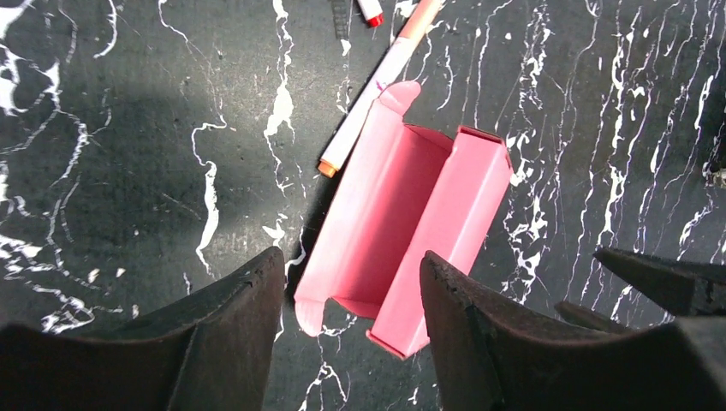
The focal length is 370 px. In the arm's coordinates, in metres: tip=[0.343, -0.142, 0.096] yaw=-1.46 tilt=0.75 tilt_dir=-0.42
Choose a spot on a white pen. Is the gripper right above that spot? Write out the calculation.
White pen: pixel (409, 38)
Going straight down, the gripper lands at: (293, 208)
Offset right in the image ≈ 0.070 m
Offset up in the image ≈ 0.098 m
Image right, in the arm's axes = (cos(yaw), sin(yaw)) = (cos(-1.46), sin(-1.46)) = (0.111, -0.994)
Image up, in the arm's axes = (-sin(yaw), cos(yaw)) = (0.994, 0.111)
Move = offset right × image right + offset up × image up = 0.070 × (0.111, -0.994) + 0.098 × (0.994, 0.111) = (0.105, -0.059) m
Target = tip + move = (0.343, -0.142) + (0.105, -0.059) = (0.448, -0.201) m
Distance to move = √(0.105² + (-0.059)²) = 0.120 m
Lined up (within 0.02 m)? 0.120 ≥ 0.02, so no
